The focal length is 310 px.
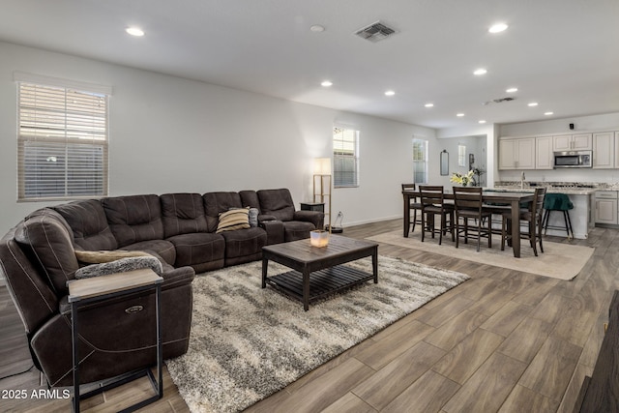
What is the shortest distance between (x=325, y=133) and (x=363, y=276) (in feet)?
13.1

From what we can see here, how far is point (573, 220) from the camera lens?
224 inches

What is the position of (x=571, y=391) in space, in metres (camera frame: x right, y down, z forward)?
(1.43, 1.01, 1.68)

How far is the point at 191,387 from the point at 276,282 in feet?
4.57

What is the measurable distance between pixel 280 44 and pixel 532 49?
9.22 feet

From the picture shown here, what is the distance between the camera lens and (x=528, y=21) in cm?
283

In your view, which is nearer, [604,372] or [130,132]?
[604,372]

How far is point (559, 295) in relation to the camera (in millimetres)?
3006

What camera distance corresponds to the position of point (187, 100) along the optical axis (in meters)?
4.57

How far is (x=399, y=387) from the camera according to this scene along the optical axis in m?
1.73

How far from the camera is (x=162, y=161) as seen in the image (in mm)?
4402

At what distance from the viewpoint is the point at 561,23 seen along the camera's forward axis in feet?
9.37

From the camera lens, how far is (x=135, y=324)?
1803 mm

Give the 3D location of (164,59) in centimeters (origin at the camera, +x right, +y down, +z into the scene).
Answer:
(-178, -181, 379)

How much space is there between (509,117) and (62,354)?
887 cm

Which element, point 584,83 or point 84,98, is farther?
point 584,83

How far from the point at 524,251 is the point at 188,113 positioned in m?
5.46

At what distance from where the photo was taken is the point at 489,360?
1.97 m

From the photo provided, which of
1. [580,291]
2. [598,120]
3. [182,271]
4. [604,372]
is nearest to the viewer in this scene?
[604,372]

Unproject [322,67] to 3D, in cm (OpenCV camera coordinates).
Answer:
(17, -182, 402)

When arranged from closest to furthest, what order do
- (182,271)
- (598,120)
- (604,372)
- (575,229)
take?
(604,372)
(182,271)
(575,229)
(598,120)

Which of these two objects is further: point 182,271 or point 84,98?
point 84,98

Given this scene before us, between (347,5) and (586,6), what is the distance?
6.52 ft
